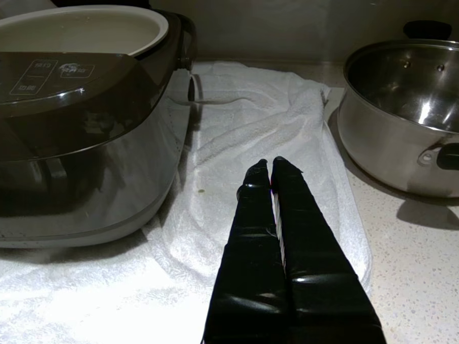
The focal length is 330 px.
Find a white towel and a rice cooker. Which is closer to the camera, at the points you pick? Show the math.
White towel: pixel (112, 298), depth ≈ 31.8 cm
Rice cooker: pixel (55, 126), depth ≈ 22.7 cm
Compare the depths: 22.7 < 31.8
Closer to the camera: rice cooker
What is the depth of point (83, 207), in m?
0.279
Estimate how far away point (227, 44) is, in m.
0.621
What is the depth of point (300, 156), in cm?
45.3
